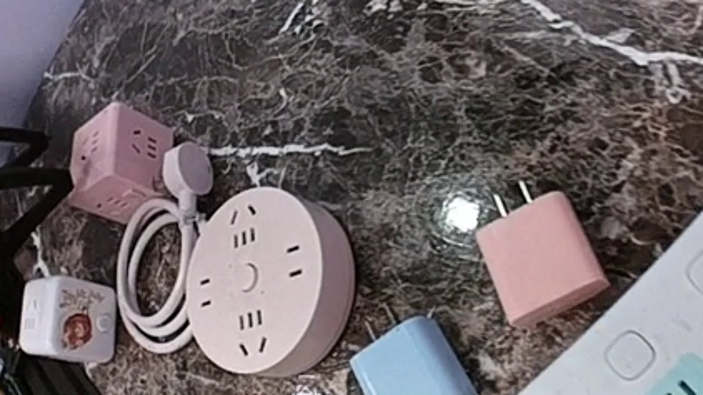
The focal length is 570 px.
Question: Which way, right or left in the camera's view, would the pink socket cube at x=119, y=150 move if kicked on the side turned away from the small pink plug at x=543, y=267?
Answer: right

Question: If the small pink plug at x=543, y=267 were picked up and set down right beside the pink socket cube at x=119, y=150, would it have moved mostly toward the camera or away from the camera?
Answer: away from the camera

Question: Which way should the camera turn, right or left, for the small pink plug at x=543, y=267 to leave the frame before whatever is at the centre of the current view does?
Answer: left

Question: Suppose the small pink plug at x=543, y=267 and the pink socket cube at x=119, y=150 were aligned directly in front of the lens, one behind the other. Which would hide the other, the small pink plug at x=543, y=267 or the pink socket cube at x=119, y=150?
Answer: the small pink plug

